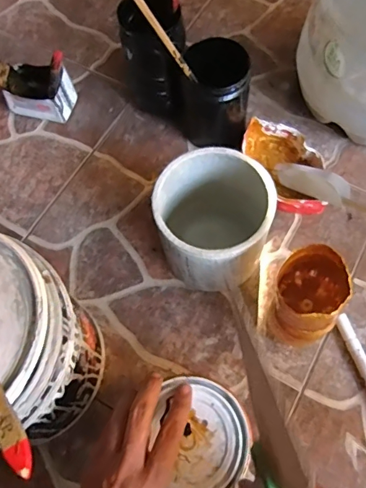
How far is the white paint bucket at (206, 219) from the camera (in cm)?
51.8
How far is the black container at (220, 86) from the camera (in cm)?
59.0
